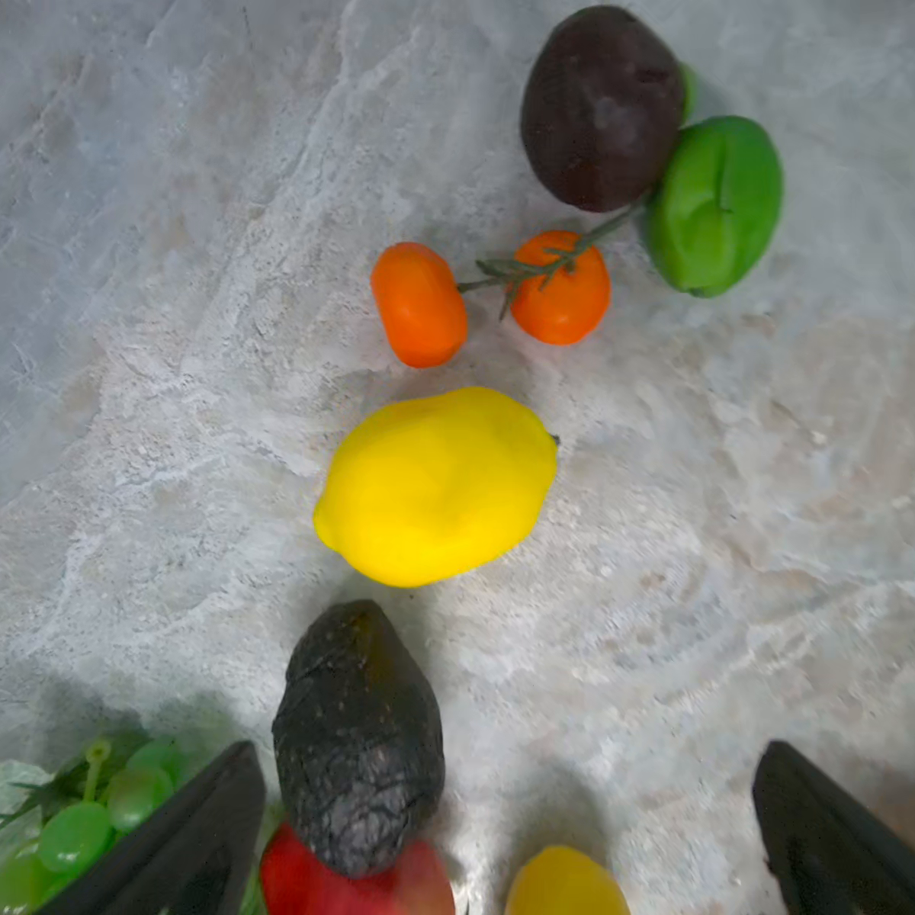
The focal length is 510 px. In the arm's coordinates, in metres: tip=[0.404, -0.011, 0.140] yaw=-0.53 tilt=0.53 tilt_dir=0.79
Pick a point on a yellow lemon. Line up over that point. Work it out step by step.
Yellow lemon: pixel (561, 884)
Where the gripper would land: (459, 610)
Gap right in the picture ≈ 0.038 m
Gap up in the picture ≈ -0.094 m
Picture right, in the arm's axes = (cos(yaw), sin(yaw)) = (cos(-0.53), sin(-0.53)) = (0.863, -0.506)
Picture up, in the arm's axes = (-sin(yaw), cos(yaw)) = (0.506, 0.863)
Move = gap right × picture right + gap up × picture up = 0.038 × (0.863, -0.506) + (-0.094) × (0.506, 0.863) = (-0.015, -0.100) m
Goal = tip + move = (0.404, -0.011) + (-0.015, -0.100) = (0.389, -0.111) m
Distance to move = √((-0.015)² + (-0.100)²) = 0.101 m
Lined up to begin with (within 0.02 m)? 0.101 ≥ 0.02, so no
